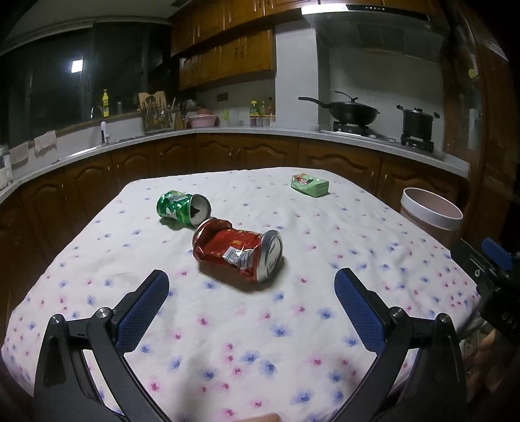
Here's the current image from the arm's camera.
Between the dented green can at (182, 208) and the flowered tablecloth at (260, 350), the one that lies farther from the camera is the dented green can.
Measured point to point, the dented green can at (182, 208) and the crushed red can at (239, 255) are 14.7 cm apart.
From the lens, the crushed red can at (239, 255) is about 19.5 cm away.
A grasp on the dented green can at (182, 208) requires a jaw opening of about 4.9 cm.
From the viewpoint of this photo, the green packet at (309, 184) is 45.1 cm away.
